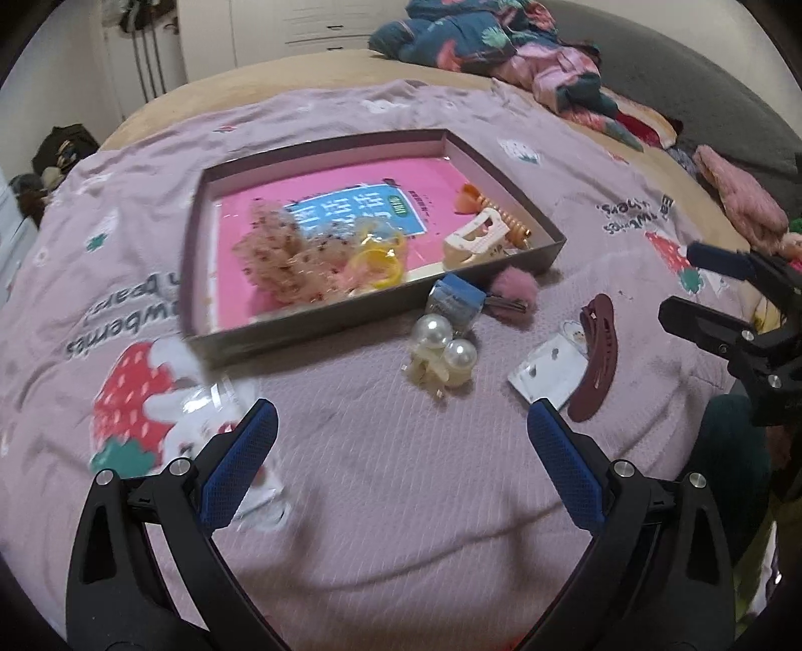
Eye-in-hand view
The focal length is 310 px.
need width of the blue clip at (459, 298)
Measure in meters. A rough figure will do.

Around 0.03 m, I'd say.

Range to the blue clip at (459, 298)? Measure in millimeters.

Roughly 183 mm from the viewpoint.

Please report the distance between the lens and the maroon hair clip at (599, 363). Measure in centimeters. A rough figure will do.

19 cm.

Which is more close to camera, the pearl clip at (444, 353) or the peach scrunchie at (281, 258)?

Looks like the pearl clip.

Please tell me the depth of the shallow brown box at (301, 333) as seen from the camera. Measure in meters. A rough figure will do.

Close to 0.19 m.

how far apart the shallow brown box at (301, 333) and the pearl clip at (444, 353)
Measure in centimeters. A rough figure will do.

roughly 9 cm

